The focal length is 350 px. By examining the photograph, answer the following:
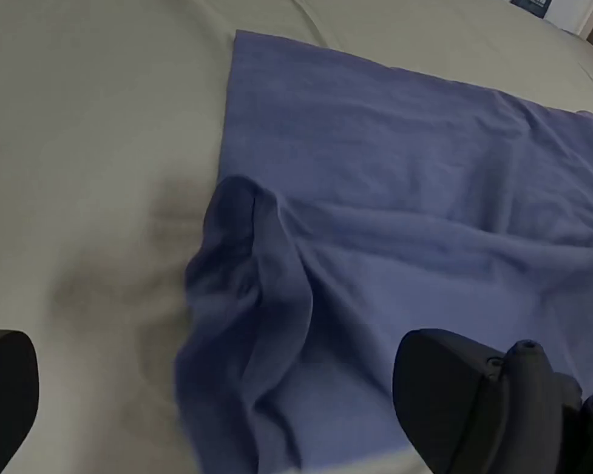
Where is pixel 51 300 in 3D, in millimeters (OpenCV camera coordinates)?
(-131, 41, 157)

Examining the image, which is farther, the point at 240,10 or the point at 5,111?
the point at 240,10

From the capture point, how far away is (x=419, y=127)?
294 mm

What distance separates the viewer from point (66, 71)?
0.225m

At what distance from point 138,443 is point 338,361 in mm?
111

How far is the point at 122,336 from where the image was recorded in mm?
163

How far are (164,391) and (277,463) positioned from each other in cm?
6.7

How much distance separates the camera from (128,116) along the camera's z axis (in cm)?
22.1

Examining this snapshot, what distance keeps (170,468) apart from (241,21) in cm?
38.3

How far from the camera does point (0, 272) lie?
0.496ft

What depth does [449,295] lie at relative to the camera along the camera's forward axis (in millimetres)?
216

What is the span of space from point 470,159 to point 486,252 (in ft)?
0.316

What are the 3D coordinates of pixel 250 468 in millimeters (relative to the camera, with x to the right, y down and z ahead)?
(-15, 114, 146)

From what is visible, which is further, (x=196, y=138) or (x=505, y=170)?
(x=505, y=170)

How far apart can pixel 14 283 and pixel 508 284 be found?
329 millimetres

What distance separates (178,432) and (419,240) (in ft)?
0.593

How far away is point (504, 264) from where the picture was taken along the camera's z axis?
23.8 cm

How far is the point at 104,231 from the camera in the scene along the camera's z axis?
7.18 inches

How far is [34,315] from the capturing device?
0.150 metres

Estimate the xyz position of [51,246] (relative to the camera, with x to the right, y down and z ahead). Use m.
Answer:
(-0.141, 0.011, 0.168)

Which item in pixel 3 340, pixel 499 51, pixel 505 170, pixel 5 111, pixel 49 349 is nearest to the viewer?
pixel 3 340

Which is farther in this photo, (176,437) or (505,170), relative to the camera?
(505,170)

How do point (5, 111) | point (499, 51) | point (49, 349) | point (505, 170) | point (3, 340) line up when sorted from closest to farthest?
point (3, 340) → point (49, 349) → point (5, 111) → point (505, 170) → point (499, 51)
